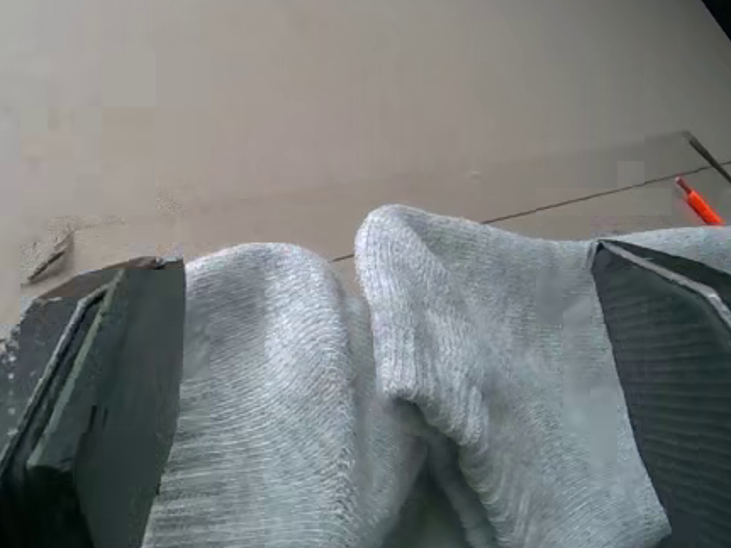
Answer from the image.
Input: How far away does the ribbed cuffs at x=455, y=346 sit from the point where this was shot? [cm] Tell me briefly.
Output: 13.4cm.
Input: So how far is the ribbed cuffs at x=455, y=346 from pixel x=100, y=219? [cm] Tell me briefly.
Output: That's roughly 7.3cm.
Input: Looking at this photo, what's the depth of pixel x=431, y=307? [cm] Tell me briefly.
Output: The depth is 13.8cm.
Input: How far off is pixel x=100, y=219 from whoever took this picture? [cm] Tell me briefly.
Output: 12.2cm.
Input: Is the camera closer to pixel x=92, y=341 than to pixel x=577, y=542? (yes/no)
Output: Yes.
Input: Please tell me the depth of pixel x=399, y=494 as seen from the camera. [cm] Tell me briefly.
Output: Close to 11.7cm.
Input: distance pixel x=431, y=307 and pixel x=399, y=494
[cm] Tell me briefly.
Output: Estimated: 3.8cm.
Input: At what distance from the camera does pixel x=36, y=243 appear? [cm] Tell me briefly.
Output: Roughly 11.5cm.
